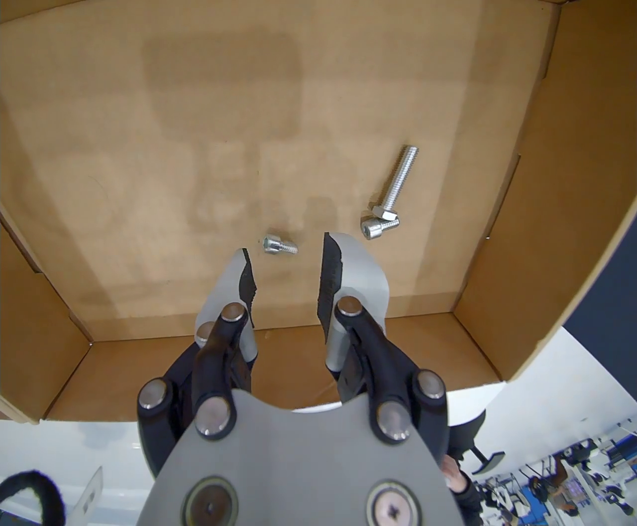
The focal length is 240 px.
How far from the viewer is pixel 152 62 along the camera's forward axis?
9.8cm

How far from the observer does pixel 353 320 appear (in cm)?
8.4

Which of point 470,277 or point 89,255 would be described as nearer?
point 89,255

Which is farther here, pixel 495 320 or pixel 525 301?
pixel 495 320

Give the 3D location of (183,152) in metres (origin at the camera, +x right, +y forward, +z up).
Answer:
(-0.063, 0.119, 0.051)

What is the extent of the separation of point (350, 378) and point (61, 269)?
0.630 feet

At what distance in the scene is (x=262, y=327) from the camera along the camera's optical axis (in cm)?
19.2

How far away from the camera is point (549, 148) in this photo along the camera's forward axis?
0.363 ft

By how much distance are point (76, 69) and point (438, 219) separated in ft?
0.662

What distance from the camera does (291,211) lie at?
141mm

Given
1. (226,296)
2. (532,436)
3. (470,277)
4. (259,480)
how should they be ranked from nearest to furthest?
(259,480)
(226,296)
(470,277)
(532,436)

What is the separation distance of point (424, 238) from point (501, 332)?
80 millimetres

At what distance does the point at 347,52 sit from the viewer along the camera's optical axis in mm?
102

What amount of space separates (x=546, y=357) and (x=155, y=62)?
2.592 metres

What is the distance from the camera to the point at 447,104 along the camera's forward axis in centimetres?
11.5

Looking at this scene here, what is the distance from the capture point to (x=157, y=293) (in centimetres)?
16.7

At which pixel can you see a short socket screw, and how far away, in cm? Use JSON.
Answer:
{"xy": [279, 245], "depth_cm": 14.7}

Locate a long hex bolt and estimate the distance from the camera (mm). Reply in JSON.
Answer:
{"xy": [398, 180], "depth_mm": 128}

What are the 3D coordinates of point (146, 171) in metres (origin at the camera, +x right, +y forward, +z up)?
(-0.084, 0.123, 0.043)
